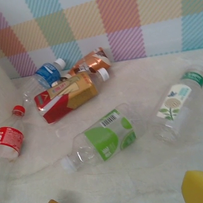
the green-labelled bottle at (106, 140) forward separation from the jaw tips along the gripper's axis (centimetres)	19.8
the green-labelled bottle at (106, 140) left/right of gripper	right
